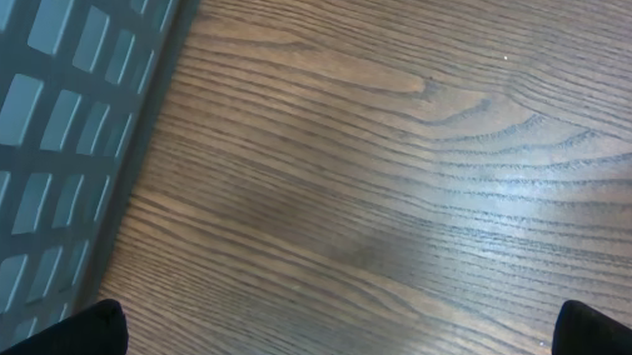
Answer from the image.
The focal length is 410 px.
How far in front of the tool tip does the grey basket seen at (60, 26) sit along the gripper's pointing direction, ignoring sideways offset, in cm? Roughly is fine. 9 cm
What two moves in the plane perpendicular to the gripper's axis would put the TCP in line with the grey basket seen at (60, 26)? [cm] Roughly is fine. Left: 10 cm; up: 6 cm
